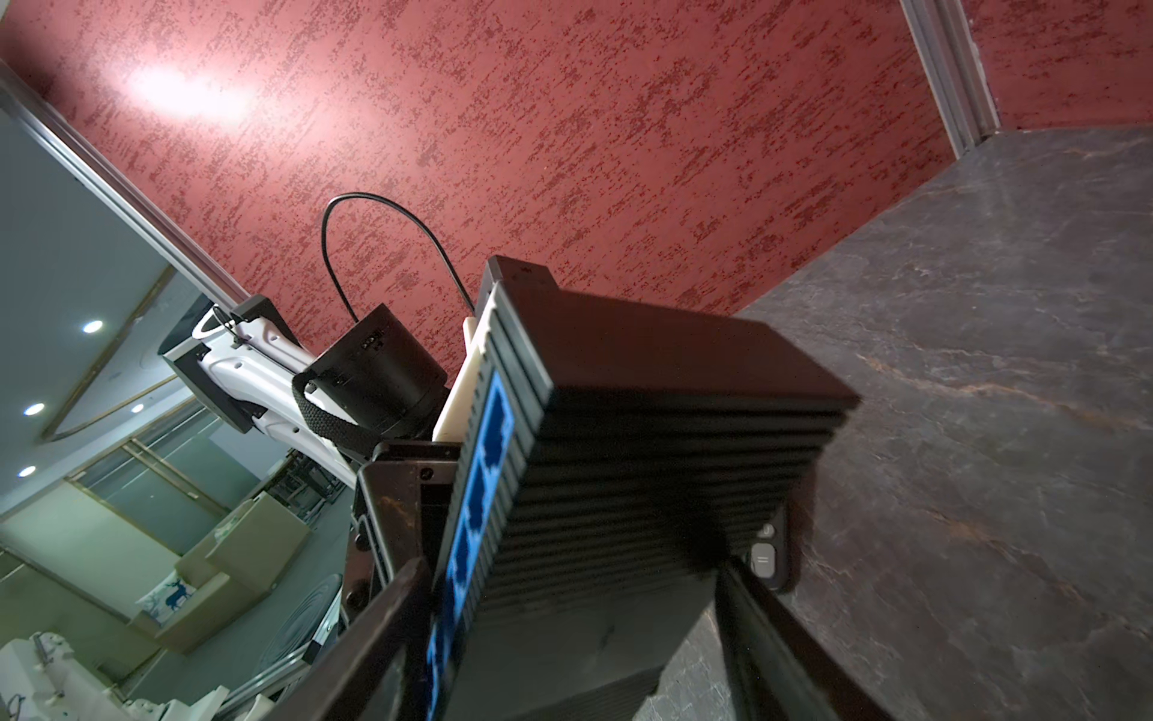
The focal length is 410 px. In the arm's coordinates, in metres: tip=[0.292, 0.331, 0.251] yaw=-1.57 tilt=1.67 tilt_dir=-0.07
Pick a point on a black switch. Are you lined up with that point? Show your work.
Black switch: at (655, 400)
Spot straight below the gripper: (645, 667)
Gap right in the picture ≈ 0.043 m
Gap up in the picture ≈ -0.023 m (as if seen from straight overhead; perspective puts the point's pixel above the landing spot)
Picture right, in the arm's axes = (cos(yaw), sin(yaw)) = (cos(-1.57), sin(-1.57)) = (0.001, -1.000)
Picture up, in the arm's axes = (-sin(yaw), cos(yaw)) = (1.000, 0.001)
Move = gap right × picture right + gap up × picture up = 0.043 × (0.001, -1.000) + (-0.023) × (1.000, 0.001) = (-0.023, -0.043) m
New position = tip + move = (0.292, 0.331) + (-0.023, -0.043) = (0.269, 0.288) m
Length of the move = √((-0.023)² + (-0.043)²) = 0.049 m
Lined up (within 0.02 m)? 0.049 ≥ 0.02, so no
